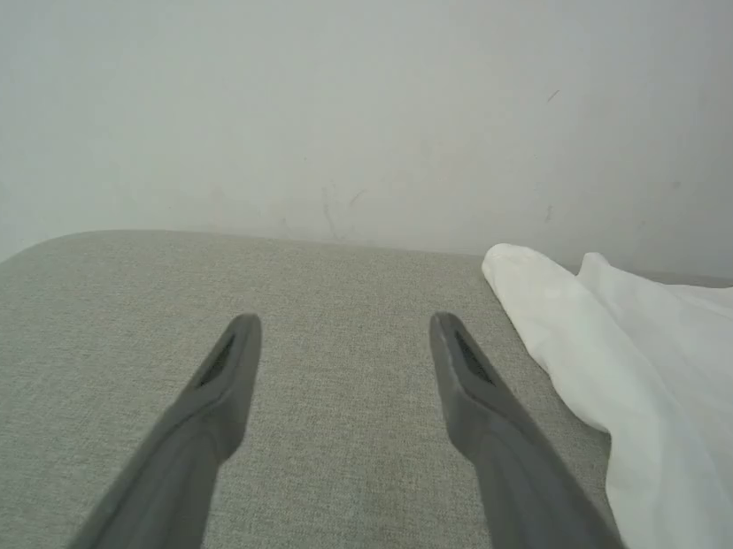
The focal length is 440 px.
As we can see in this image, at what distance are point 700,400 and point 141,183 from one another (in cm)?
59.2

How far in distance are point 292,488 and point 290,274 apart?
18.4cm

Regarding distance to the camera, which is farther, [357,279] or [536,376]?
[357,279]

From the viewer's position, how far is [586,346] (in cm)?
23.1

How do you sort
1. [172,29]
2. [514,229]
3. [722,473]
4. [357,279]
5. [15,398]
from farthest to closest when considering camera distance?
1. [514,229]
2. [172,29]
3. [357,279]
4. [15,398]
5. [722,473]

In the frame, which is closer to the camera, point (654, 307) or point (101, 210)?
point (654, 307)

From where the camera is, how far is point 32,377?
0.787ft

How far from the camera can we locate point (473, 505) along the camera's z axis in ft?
0.59

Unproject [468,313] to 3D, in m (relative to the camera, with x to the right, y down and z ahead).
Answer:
(0.069, 0.026, 0.295)

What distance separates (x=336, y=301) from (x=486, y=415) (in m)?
0.24

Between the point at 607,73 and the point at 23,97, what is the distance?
0.65m

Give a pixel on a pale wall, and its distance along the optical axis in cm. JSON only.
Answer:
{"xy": [329, 87], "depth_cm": 45.1}

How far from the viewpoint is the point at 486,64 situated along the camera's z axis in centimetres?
41.9

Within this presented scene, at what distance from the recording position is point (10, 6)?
437 millimetres

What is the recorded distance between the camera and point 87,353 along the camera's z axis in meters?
0.26

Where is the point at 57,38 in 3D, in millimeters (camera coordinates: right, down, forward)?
(-338, -259, 453)

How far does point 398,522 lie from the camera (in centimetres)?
17.3

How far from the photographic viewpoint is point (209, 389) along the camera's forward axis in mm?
77
